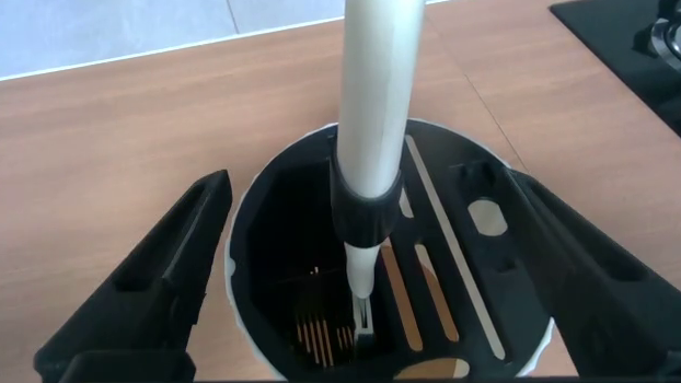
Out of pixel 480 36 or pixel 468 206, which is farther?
pixel 480 36

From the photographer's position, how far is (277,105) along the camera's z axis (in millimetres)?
491

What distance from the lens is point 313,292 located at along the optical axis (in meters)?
0.15

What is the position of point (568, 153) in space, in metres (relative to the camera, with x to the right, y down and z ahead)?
(0.283, -0.047, 0.436)

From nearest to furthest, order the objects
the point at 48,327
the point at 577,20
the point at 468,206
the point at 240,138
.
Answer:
the point at 468,206
the point at 48,327
the point at 240,138
the point at 577,20

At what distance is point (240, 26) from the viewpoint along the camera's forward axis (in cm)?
60.0

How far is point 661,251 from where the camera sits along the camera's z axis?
1.185 ft

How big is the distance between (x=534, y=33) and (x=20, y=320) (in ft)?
2.55

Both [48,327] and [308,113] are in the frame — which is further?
[308,113]

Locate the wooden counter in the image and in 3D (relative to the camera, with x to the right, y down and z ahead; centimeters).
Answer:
(119, 138), at (-29.2, -7.1, 46.6)

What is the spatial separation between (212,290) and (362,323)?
0.799ft

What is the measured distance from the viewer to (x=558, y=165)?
0.42 meters

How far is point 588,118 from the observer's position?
18.43 inches

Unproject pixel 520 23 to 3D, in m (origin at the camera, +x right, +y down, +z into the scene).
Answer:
(0.306, -0.285, 0.599)

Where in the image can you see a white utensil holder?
(243, 323)

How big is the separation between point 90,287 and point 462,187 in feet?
1.22

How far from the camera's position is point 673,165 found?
1.384ft

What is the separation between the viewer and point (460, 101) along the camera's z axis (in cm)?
49.3

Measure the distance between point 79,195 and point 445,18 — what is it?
610mm

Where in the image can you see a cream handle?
(379,84)
